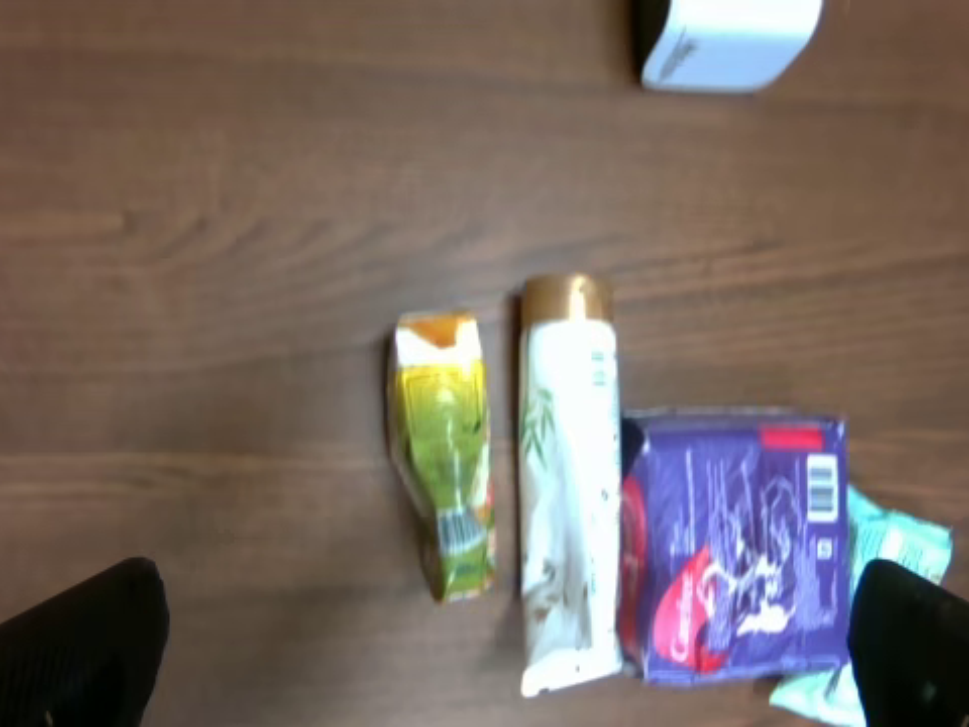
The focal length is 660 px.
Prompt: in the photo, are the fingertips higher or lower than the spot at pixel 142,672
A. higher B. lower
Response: A.

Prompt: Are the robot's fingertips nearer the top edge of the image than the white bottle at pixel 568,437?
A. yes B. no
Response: B.

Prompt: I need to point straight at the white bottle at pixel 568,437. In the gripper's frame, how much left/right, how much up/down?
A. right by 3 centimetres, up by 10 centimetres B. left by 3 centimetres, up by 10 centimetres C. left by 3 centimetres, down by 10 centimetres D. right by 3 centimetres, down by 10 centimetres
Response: D.

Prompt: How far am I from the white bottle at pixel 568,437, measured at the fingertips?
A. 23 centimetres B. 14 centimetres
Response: A.

